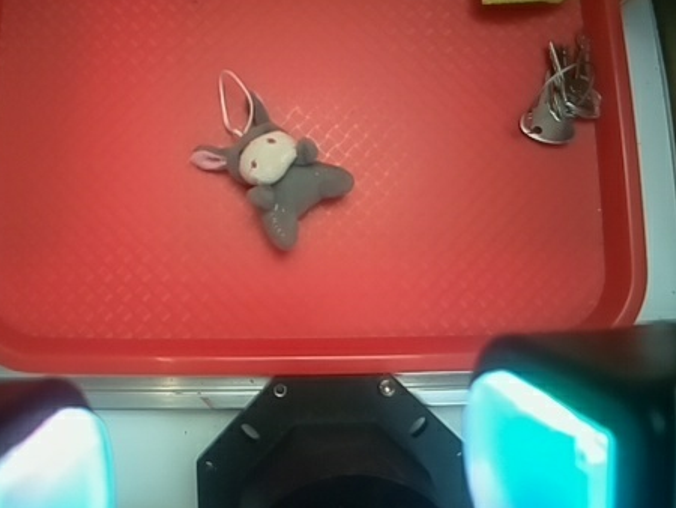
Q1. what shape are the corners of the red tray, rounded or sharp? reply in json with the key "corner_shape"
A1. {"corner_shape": "rounded"}

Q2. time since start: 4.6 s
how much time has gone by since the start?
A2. 4.6 s

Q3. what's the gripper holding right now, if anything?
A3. nothing

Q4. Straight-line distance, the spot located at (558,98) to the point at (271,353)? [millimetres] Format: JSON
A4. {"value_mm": 233}

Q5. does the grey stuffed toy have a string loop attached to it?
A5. yes, a thin pale one

